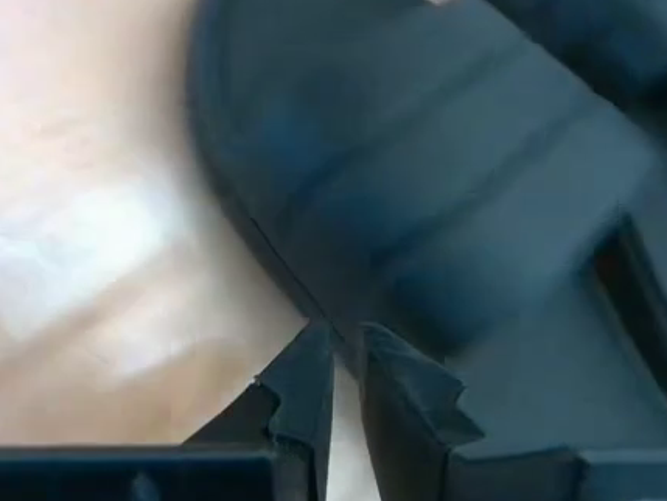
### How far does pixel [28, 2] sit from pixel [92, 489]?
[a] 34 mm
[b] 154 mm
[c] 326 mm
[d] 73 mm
[b]

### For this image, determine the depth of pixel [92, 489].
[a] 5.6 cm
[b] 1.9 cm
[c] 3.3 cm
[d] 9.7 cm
[c]

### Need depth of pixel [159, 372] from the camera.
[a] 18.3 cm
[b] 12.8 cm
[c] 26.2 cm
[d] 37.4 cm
[b]

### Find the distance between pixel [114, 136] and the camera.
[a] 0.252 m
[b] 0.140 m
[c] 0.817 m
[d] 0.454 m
[b]

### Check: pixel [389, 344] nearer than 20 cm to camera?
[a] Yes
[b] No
[a]

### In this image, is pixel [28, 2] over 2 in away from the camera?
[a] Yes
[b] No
[a]

